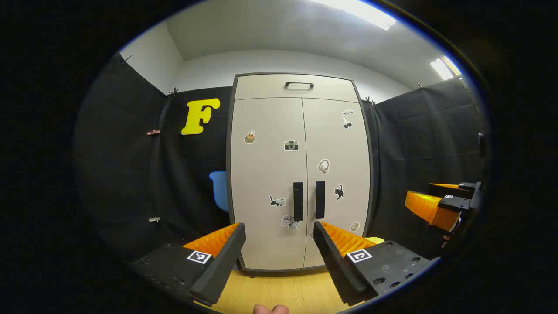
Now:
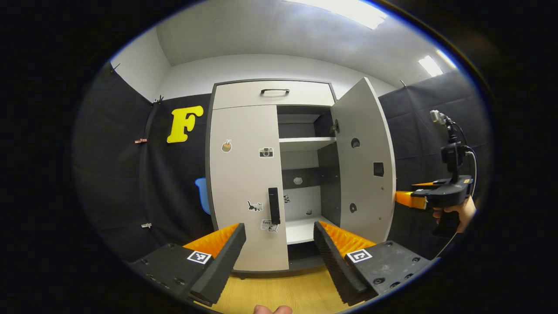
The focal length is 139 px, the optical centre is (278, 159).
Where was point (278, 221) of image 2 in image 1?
[300, 218]
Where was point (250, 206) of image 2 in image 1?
[272, 202]
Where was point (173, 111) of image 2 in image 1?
[189, 103]
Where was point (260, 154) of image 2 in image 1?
[286, 147]
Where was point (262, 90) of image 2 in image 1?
[286, 83]
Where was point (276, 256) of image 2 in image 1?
[292, 254]
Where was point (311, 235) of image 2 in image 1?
hidden
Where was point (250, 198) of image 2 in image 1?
[272, 193]
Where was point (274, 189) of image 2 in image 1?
[300, 184]
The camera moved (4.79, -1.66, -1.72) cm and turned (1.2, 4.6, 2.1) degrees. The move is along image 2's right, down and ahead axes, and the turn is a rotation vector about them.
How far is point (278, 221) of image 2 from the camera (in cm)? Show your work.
Same point in image 1: (300, 218)
Lens distortion: too large to triangulate
Depth by eye ≈ 42.8 cm
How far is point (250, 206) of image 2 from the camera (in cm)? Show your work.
Same point in image 1: (272, 202)
Lens distortion: too large to triangulate
Depth by eye ≈ 45.8 cm
